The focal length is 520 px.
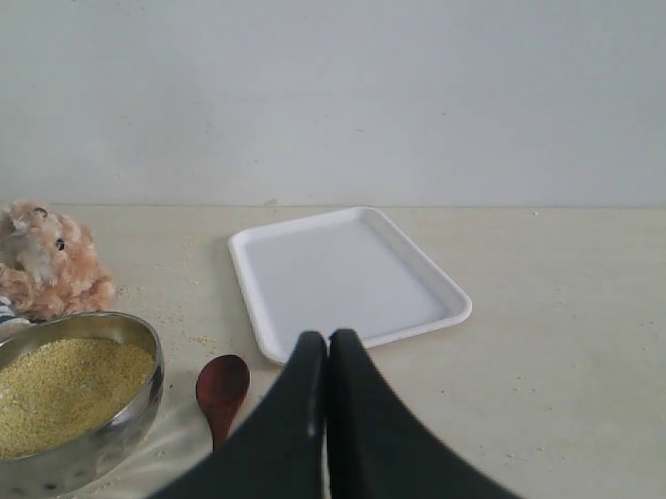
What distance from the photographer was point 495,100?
0.599 m

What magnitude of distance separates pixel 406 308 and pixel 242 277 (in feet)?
0.570

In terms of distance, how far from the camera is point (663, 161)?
61.2cm

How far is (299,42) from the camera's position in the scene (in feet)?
1.941

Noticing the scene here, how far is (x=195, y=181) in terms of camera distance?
2.349 feet

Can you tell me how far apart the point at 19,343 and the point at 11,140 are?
449mm

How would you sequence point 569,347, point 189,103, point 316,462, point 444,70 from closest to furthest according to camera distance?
point 316,462 < point 569,347 < point 444,70 < point 189,103

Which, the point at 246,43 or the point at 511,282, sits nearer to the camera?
the point at 511,282

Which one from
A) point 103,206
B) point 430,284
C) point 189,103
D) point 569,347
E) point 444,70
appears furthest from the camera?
point 103,206

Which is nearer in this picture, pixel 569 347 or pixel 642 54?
pixel 569 347

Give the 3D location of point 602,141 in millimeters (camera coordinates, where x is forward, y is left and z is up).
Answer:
(609, -314, 126)

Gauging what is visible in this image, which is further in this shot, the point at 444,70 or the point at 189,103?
the point at 189,103

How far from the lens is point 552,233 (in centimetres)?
60.7

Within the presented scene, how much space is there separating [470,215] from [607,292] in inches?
7.96

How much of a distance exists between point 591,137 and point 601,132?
11mm

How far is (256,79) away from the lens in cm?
62.3

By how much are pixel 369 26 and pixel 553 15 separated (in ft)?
0.633

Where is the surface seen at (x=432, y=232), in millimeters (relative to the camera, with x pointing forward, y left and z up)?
(629, -121, 21)

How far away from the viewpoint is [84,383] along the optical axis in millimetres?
382

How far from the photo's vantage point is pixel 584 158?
62.3 cm

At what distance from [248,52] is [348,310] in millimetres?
331

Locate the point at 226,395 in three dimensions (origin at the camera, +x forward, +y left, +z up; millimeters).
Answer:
(401, 81, -111)

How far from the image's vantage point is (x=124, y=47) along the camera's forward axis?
0.623 metres
